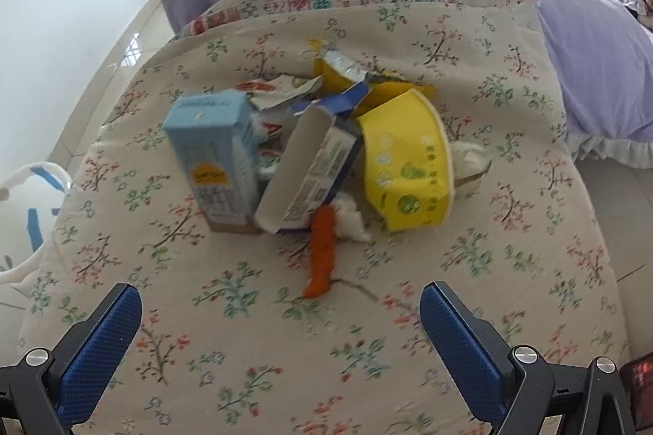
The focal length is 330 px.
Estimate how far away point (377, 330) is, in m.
0.222
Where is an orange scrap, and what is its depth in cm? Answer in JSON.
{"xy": [321, 243], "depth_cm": 24.7}
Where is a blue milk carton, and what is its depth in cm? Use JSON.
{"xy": [209, 130], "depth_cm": 19.4}
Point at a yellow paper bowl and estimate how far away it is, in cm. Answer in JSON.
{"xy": [408, 162], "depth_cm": 24.3}
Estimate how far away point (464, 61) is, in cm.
31.3
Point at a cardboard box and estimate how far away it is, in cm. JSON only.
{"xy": [324, 145], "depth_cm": 21.9}
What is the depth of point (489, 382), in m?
0.059
